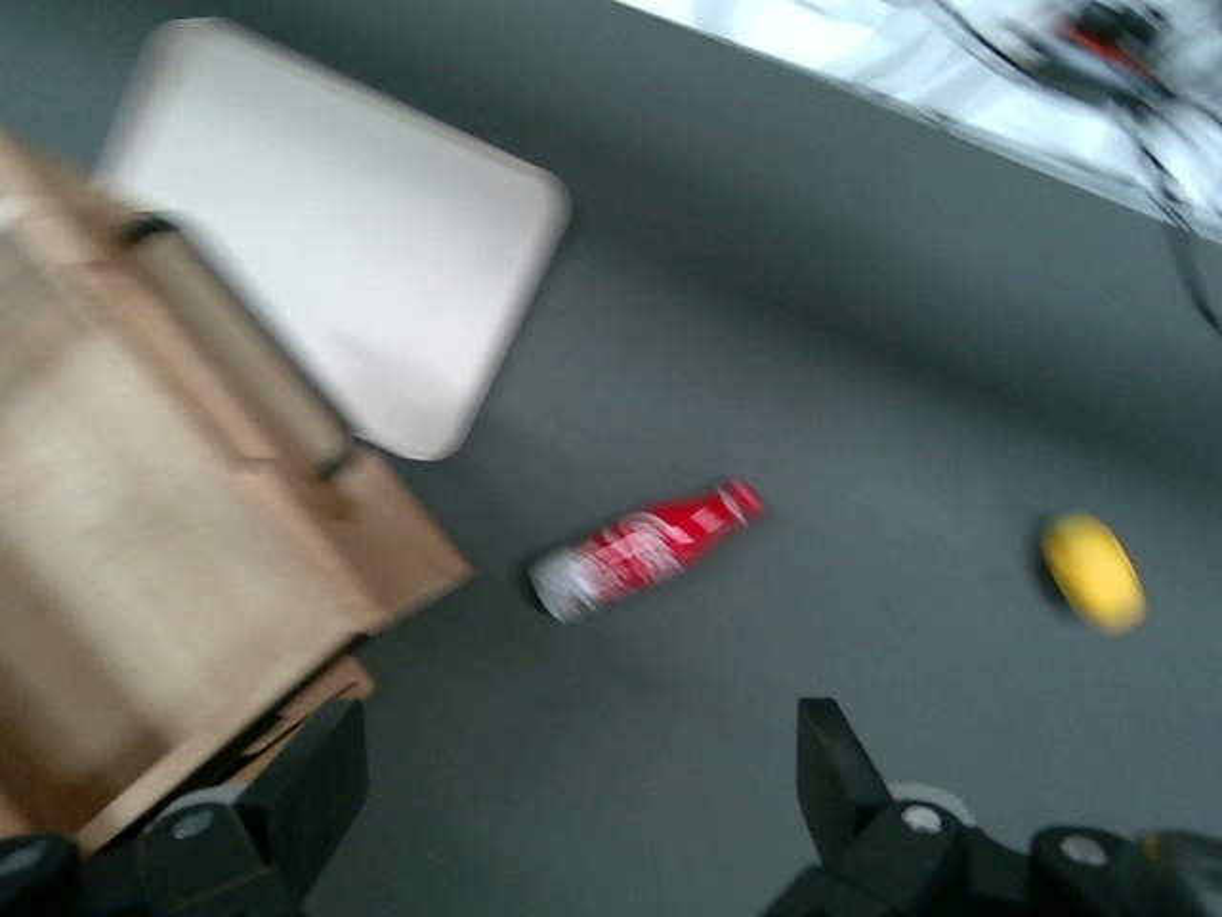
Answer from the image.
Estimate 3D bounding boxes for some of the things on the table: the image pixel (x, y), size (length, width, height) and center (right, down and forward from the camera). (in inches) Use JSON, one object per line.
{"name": "red bottle", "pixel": [652, 545], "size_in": [7.6, 2.3, 0.9], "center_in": [1.2, 2.8, 23.8]}

